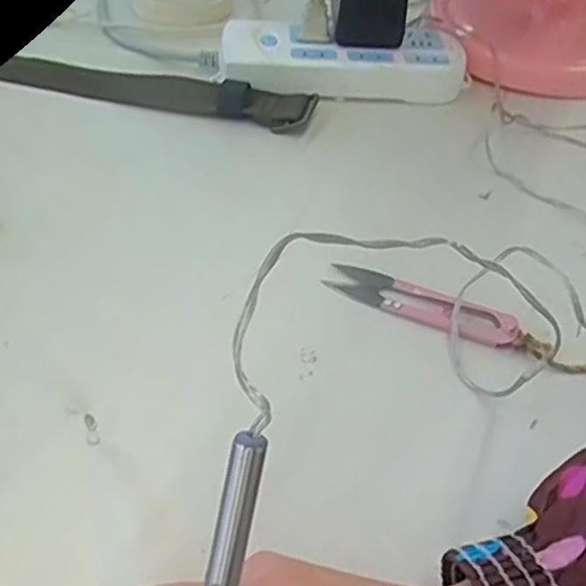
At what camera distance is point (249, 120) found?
489mm

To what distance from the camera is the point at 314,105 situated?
50.0cm

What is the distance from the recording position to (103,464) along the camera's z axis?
11.66 inches

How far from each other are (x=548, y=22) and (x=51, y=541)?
577mm

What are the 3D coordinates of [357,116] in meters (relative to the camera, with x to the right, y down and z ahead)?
(0.048, -0.130, 0.515)

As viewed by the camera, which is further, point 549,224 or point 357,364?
point 549,224

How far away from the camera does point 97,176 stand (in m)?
0.452

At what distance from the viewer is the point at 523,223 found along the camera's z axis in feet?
1.428

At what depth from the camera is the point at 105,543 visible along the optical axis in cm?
26.9

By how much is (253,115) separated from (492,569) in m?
0.355

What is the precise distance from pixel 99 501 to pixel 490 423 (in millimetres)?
176

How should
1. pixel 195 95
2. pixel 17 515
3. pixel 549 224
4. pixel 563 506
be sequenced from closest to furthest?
pixel 563 506 → pixel 17 515 → pixel 549 224 → pixel 195 95

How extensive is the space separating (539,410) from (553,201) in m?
0.170

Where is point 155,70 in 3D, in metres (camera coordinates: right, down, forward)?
(-0.108, -0.175, 0.549)

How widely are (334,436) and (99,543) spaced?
10.7 cm

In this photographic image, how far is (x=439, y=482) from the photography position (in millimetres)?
300

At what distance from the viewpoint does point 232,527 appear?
0.575 ft

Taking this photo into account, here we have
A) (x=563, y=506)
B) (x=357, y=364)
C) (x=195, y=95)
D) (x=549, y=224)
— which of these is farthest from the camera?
(x=195, y=95)

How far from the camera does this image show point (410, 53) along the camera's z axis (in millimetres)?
523

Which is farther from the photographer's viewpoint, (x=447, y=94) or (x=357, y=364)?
(x=447, y=94)

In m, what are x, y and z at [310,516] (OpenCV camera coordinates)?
(0.007, 0.092, 0.286)

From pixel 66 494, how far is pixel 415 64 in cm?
39.1

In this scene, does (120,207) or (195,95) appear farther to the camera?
(195,95)
